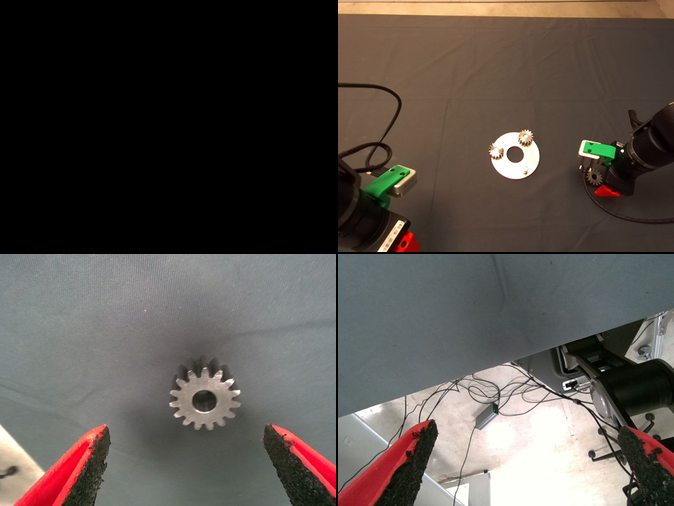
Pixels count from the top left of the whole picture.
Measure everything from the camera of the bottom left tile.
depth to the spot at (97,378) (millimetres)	143
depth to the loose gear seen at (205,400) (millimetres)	126
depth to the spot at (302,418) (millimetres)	141
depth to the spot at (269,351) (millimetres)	125
